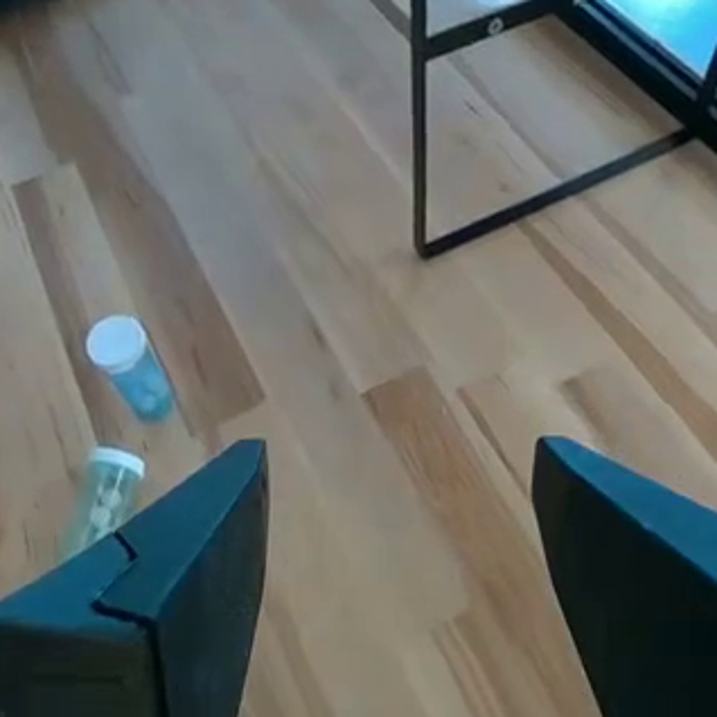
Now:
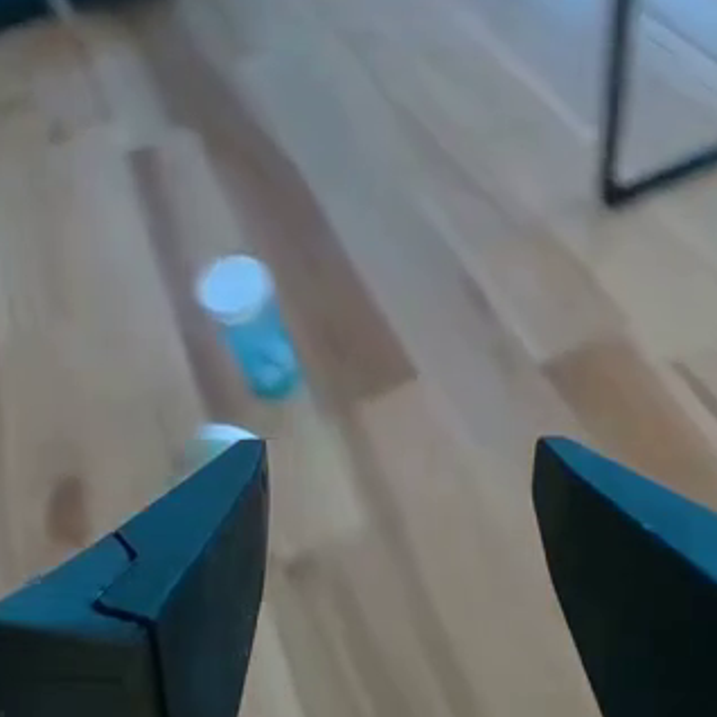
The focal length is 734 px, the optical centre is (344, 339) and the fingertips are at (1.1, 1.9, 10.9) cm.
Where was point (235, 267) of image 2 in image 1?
[117, 323]
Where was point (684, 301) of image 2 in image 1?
[471, 341]
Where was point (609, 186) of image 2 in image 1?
[421, 238]
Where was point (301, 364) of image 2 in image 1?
[172, 388]
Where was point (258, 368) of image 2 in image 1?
[138, 395]
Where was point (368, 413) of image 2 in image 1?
[226, 432]
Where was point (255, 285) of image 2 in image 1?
[134, 339]
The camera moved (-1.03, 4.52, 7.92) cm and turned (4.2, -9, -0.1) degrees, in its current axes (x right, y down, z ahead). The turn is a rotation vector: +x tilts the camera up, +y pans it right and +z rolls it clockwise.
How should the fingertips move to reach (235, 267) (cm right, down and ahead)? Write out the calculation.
Match in image 1: (117, 323)
Lens distortion: small
With the camera's turn undone = (117, 323) rotated by (-4.2, 9, 0.1) degrees = (238, 376)
Disparity in y = 376 − 267 = 109 px
Pixels from centre = 376 − 339 = 37 px
Depth = (focal length × move down − pixels from centre × move ahead) / disparity = (734 × 4.52 − 37 × 7.92) / 109 = (3317.68 − 293.04) / 109 = 3024.64 / 109 = 27.7 cm
Right of the camera = (x − centre x) × depth / focal length = (235 − 344) × 27.7 / 734 = -4.1 cm
Down from the camera = (y − centre y) × depth / focal length = (267 − 339) × 27.7 / 734 = -2.7 cm
Offset = (right, down, depth) − fingertips = (-4.1, -2.7, 27.7) − (1.1, 1.9, 10.9) = (-5.2, -4.6, 16.8) cm
Between the fingers? no
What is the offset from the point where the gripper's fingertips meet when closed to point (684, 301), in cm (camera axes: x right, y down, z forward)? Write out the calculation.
Match in image 1: (471, 341)
Lens distortion: small
With the camera's turn undone = (471, 341) rotated by (-4.2, 9, 0.1) degrees = (595, 397)
Disparity in y = 397 − 301 = 96 px
Pixels from centre = 397 − 339 = 58 px
Depth = (focal length × move down − pixels from centre × move ahead) / disparity = (734 × 4.52 − 58 × 7.92) / 96 = (3317.68 − 459.36) / 96 = 2858.32 / 96 = 29.8 cm
Right of the camera = (x − centre x) × depth / focal length = (684 − 344) × 29.8 / 734 = 13.8 cm
Down from the camera = (y − centre y) × depth / focal length = (301 − 339) × 29.8 / 734 = -1.5 cm
Offset = (right, down, depth) − fingertips = (13.8, -1.5, 29.8) − (1.1, 1.9, 10.9) = (12.7, -3.4, 18.9) cm
Between the fingers? no
